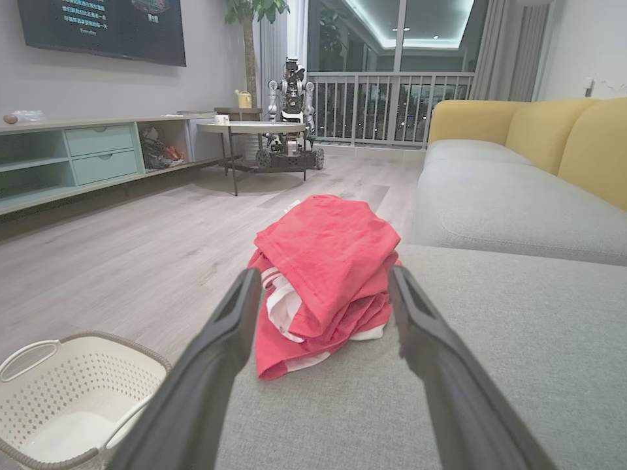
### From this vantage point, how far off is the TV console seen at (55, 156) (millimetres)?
1701 millimetres

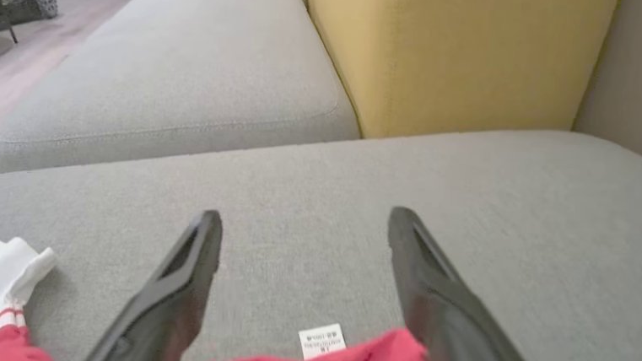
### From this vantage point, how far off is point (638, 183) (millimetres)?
406 millimetres

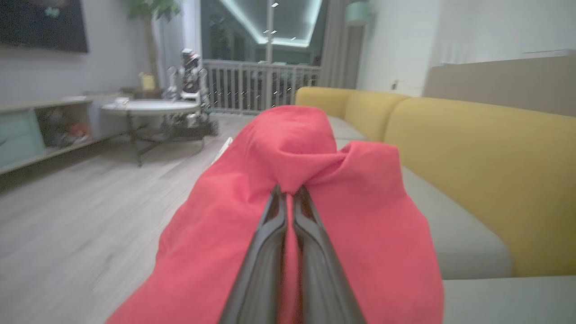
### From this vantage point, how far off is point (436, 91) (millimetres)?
1503 millimetres

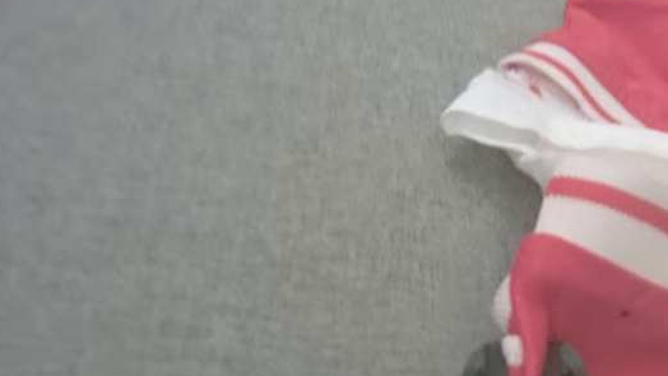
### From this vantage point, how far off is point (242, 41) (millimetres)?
191 millimetres

